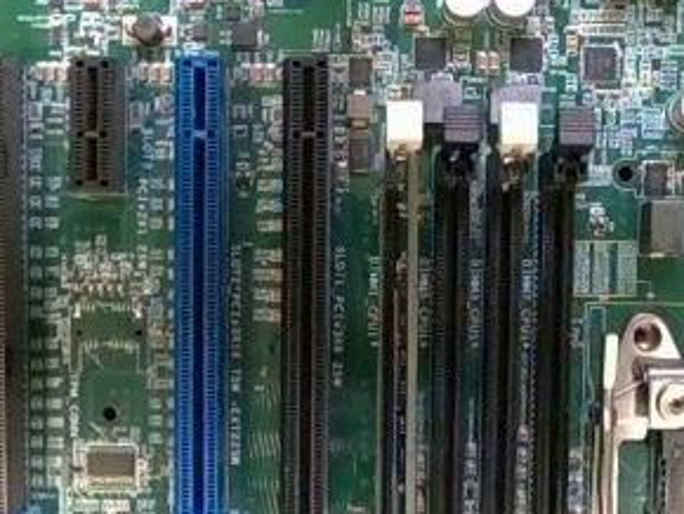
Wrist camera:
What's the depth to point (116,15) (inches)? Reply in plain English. In camera coordinates, point (116,15) has a depth of 7.2 inches.
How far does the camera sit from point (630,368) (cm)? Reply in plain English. In camera coordinates, point (630,368) has a depth of 18.3 centimeters.
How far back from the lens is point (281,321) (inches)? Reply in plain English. From the viewpoint of this photo, point (281,321) is 7.2 inches away.
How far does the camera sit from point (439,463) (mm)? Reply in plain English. From where the picture was taken, point (439,463) is about 181 millimeters away.
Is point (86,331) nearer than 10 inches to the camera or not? yes
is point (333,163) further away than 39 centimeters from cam no
